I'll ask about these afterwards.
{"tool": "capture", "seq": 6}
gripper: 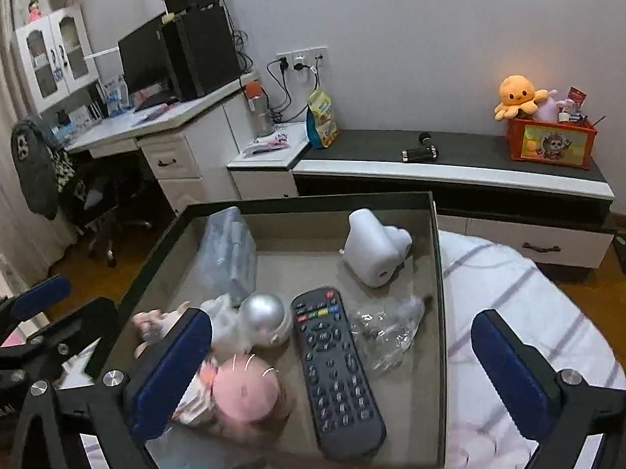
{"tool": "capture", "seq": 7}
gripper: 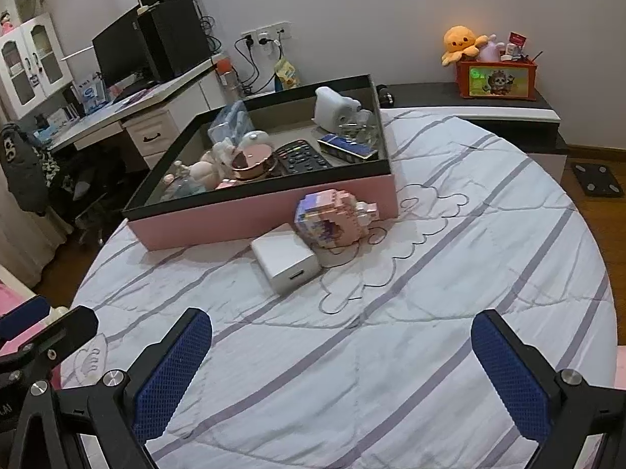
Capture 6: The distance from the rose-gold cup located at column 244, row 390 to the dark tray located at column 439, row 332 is 5 inches.
